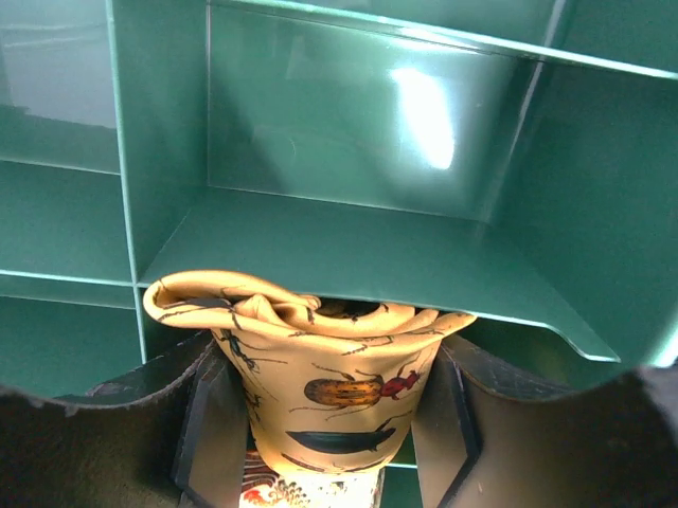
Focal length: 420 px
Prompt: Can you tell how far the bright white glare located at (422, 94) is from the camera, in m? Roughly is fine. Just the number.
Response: 0.14

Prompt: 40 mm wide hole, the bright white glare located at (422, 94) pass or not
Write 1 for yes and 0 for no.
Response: 1

